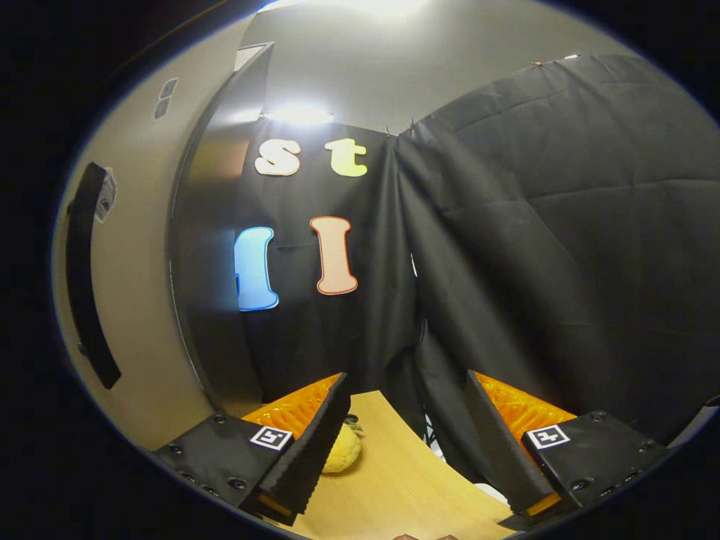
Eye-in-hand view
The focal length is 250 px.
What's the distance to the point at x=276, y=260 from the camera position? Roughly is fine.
73 centimeters
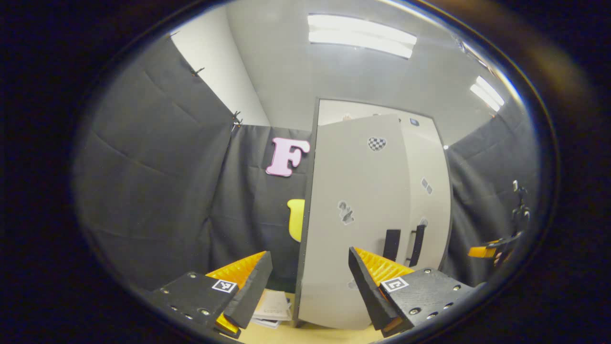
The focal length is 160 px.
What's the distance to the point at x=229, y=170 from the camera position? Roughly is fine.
103 centimeters
